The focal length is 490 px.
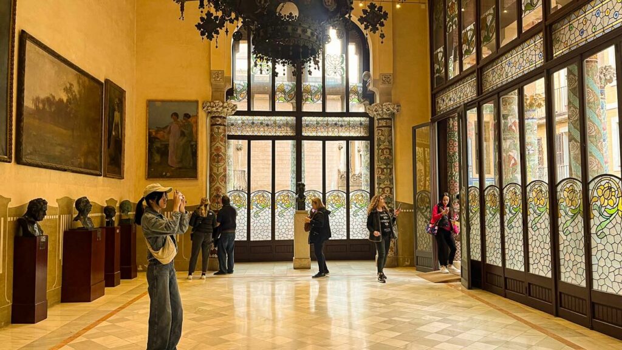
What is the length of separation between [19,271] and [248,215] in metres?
5.64

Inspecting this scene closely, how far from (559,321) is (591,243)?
3.47ft

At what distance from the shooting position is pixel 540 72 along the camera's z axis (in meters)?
6.49

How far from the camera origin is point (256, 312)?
21.0 ft

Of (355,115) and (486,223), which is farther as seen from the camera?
(355,115)

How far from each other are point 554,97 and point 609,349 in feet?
10.0

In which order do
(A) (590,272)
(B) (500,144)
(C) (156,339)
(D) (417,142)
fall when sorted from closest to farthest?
(C) (156,339) → (A) (590,272) → (B) (500,144) → (D) (417,142)

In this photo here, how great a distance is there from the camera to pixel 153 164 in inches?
419

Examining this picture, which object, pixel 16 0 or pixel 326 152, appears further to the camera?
pixel 326 152

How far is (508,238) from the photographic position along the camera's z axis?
727cm

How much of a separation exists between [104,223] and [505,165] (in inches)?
273

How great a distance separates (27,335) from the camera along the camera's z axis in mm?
5477

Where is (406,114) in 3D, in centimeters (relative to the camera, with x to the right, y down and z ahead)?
(219, -138, 1130)

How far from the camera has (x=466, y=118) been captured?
847 cm

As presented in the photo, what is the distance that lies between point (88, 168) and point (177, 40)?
3985mm

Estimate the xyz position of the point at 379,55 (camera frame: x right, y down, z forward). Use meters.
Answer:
(1.56, -2.73, 11.30)

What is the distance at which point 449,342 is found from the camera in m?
4.98

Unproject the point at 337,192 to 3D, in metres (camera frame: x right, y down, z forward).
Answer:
(0.62, 0.42, 11.52)

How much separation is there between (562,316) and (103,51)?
8.41 meters

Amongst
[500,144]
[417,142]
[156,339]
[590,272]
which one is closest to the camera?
[156,339]

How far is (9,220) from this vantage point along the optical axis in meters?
5.98

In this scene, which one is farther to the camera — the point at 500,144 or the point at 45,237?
the point at 500,144

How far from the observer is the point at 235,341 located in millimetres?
5047
